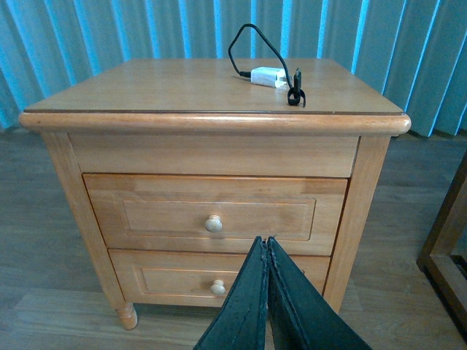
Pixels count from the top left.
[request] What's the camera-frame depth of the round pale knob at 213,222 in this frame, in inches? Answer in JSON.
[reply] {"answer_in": 17}
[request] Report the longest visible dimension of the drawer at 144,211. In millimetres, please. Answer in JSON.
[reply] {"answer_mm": 382}
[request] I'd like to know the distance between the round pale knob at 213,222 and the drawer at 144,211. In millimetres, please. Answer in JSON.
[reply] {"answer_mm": 111}
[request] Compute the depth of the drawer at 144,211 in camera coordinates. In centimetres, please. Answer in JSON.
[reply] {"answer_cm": 46}
